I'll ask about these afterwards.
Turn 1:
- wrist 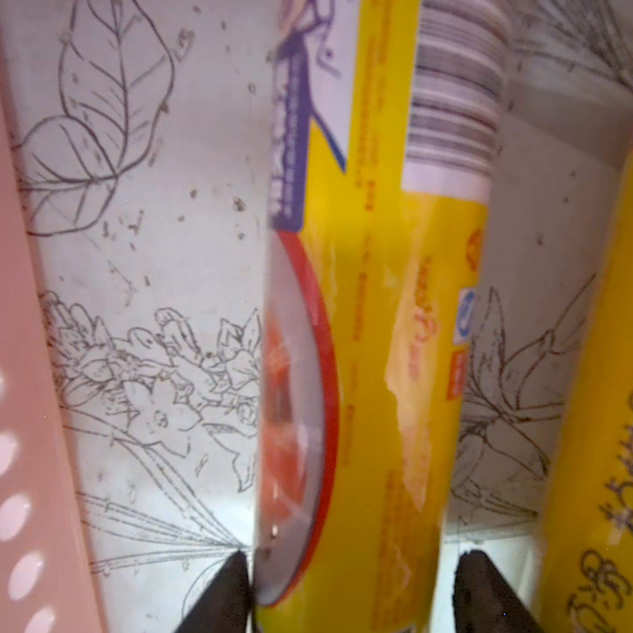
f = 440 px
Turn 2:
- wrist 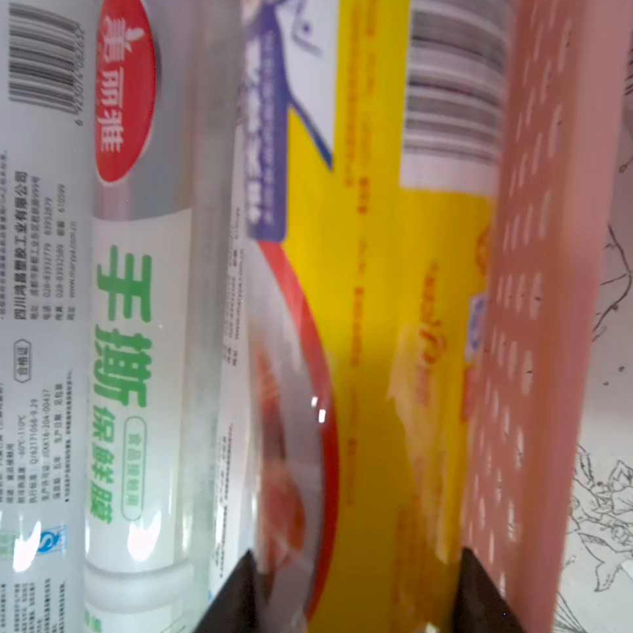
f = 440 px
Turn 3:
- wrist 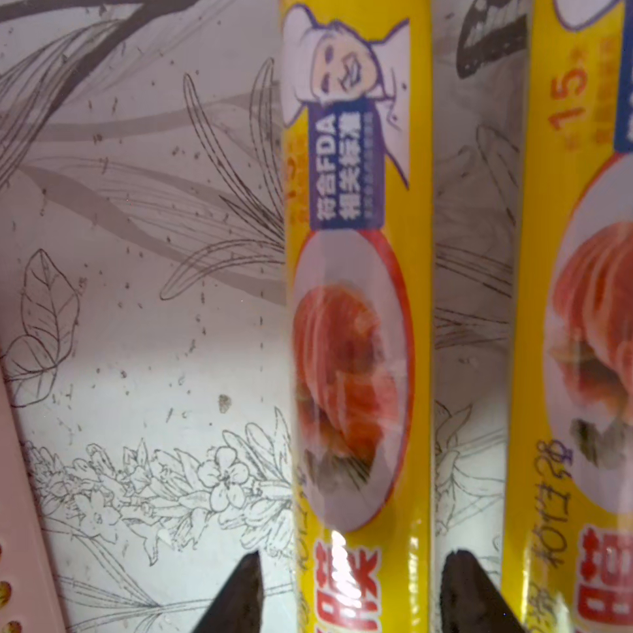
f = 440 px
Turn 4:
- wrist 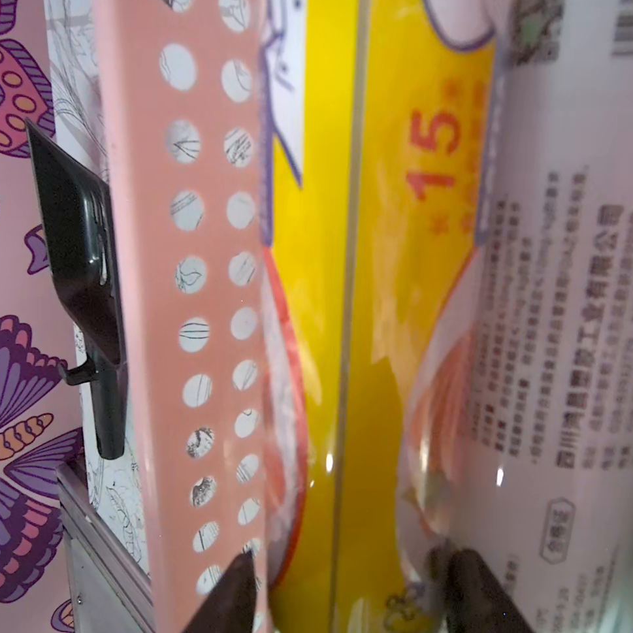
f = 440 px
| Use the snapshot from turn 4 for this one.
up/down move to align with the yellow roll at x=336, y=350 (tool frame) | 5.5 cm up |
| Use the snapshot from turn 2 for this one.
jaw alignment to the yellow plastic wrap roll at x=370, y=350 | 0.1 cm right; 5.9 cm up |
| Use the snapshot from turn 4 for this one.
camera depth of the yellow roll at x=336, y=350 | 6.6 cm |
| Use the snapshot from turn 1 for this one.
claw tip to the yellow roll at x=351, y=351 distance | 5.5 cm |
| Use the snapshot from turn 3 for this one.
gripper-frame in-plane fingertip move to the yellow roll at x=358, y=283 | 0.0 cm left; 5.1 cm up |
